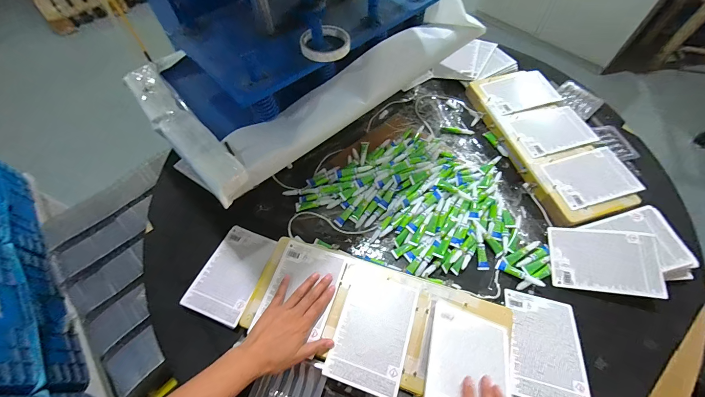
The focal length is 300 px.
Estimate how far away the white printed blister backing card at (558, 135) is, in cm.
69.1
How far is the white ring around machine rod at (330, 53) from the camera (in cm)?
53.9
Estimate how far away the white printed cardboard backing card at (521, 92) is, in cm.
75.2
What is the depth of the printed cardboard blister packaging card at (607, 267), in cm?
54.8
